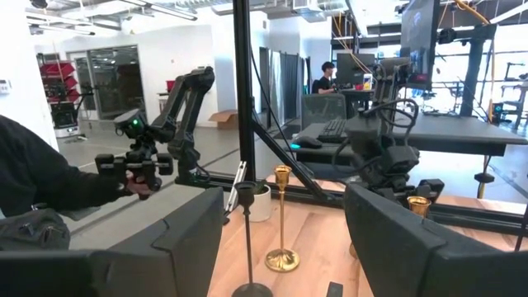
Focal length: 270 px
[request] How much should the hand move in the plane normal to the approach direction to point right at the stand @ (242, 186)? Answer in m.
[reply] 0.038 metres left, 0.127 metres down.
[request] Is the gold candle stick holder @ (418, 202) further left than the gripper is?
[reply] No.
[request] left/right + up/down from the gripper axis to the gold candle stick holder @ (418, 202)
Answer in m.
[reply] 0.231 metres right, 0.164 metres down.
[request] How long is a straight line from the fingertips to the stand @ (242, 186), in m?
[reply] About 0.276 metres.
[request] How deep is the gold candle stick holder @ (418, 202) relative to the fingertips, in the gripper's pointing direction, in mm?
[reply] About 261 millimetres.
